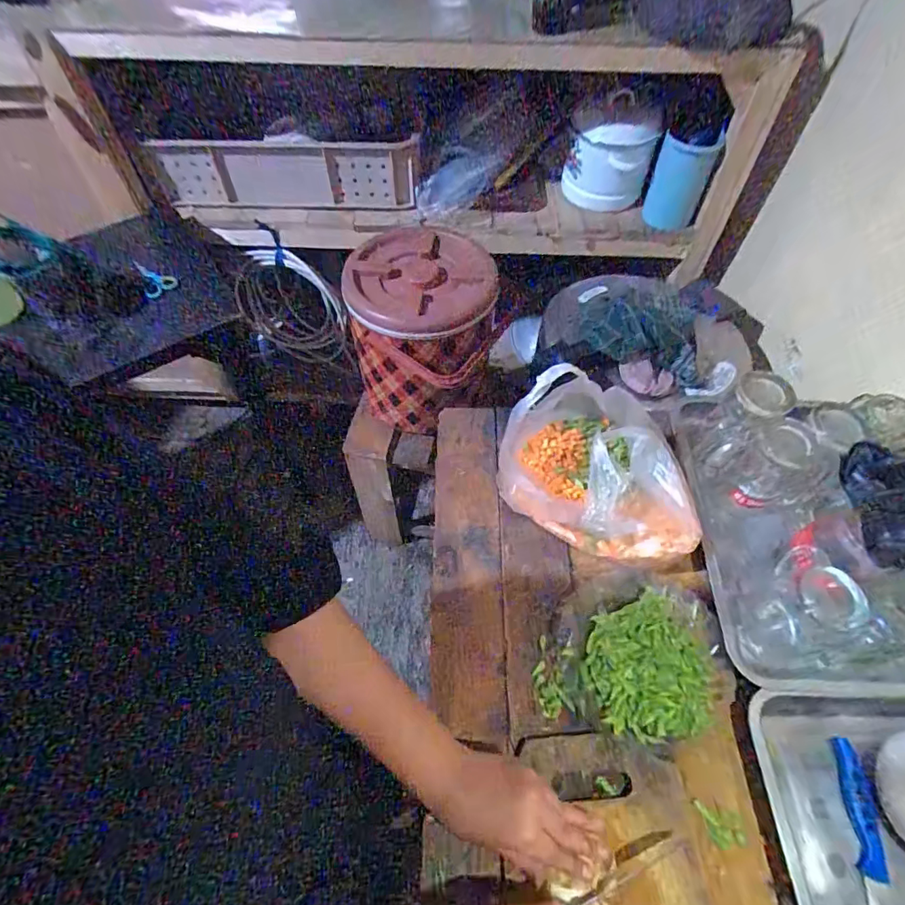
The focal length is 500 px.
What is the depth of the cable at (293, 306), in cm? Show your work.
Edge pixels: (239, 271), (351, 354)
Actual size ≈ 34.7 cm
Size in pixels = √((351 − 239)² + (354 − 271)²) = 139 px
Depth = focal length × actual size / size in pixels = 500 × 34.7 / 139 = 124.8 cm
